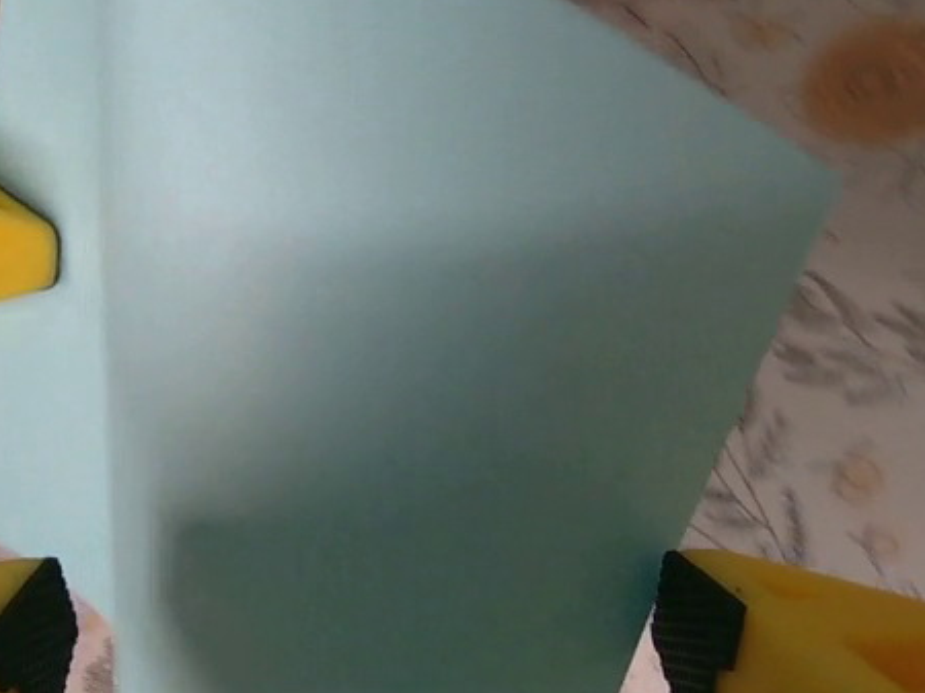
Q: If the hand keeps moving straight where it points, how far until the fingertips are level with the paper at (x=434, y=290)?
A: The along-axis distance from the fingertips to the paper at (x=434, y=290) works out to 1.4 centimeters.
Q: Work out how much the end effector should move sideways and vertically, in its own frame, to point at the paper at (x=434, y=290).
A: The sideways and vertical offset from the gripper's axis to the paper at (x=434, y=290) is 0.8 centimeters to the right and 3.2 centimeters up.
